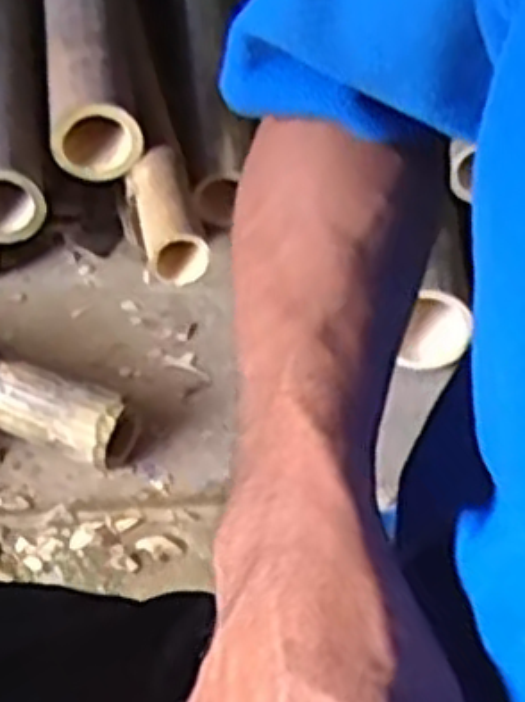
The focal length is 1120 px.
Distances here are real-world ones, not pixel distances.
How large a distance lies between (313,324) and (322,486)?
0.205ft

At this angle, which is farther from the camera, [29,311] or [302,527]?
[29,311]

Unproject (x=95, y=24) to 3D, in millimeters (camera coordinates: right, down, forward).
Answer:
(-143, -281, 940)

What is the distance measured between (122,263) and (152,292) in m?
0.041

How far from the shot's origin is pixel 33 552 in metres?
0.748

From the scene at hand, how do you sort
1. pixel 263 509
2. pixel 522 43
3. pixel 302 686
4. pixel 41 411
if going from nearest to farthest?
pixel 522 43
pixel 302 686
pixel 263 509
pixel 41 411

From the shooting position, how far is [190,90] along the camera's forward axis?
1023 millimetres

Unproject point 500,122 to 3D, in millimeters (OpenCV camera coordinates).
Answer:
(54, -52, 256)

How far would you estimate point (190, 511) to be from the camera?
0.771m

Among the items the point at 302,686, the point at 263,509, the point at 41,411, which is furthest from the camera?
the point at 41,411

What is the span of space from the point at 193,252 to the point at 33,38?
1.056 feet

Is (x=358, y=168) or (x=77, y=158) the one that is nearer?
(x=358, y=168)

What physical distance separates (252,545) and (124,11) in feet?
2.589

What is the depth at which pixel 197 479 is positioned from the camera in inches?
31.50

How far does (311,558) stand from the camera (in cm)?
31.1

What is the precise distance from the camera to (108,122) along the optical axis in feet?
2.946

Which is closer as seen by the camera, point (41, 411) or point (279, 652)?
point (279, 652)

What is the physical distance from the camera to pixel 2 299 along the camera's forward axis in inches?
36.17

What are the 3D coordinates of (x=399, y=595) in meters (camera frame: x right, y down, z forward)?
(0.037, 0.066, 0.309)

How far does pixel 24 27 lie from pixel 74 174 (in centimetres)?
21.0

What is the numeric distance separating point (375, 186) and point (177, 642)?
0.170 meters

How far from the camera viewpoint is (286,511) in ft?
1.059

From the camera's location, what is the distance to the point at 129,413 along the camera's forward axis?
2.628 feet
